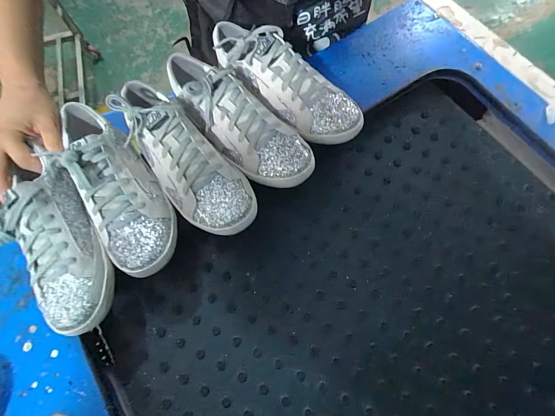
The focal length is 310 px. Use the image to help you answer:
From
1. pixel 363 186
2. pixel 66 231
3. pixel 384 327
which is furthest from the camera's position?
pixel 363 186

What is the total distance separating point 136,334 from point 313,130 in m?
0.338

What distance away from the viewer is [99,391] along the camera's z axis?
0.337 metres

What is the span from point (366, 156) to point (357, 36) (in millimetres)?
227

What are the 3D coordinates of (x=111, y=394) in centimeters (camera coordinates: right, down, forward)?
(-18.3, 20.6, 33.6)

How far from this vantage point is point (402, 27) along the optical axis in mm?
513

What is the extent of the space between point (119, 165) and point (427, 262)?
1.321ft

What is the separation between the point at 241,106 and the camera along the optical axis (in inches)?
14.99

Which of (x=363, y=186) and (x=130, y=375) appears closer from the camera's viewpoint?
(x=130, y=375)

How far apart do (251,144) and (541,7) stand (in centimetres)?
208.3

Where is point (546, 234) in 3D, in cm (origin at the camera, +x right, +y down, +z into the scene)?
(35.3, 3.4, 40.1)

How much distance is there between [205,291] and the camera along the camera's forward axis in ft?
1.310

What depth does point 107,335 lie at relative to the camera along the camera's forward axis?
366mm

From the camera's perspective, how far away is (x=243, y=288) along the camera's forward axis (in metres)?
0.395

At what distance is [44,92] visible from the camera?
37.8 centimetres

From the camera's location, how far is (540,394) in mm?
347

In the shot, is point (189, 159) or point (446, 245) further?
point (446, 245)

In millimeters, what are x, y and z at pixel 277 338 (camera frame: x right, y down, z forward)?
(0, 160, 373)

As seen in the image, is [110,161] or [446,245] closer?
[110,161]

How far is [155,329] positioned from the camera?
38.1 centimetres

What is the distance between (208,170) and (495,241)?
38.3 centimetres

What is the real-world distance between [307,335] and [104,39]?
5.810 feet

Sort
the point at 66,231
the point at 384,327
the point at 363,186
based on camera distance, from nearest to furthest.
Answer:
the point at 66,231, the point at 384,327, the point at 363,186
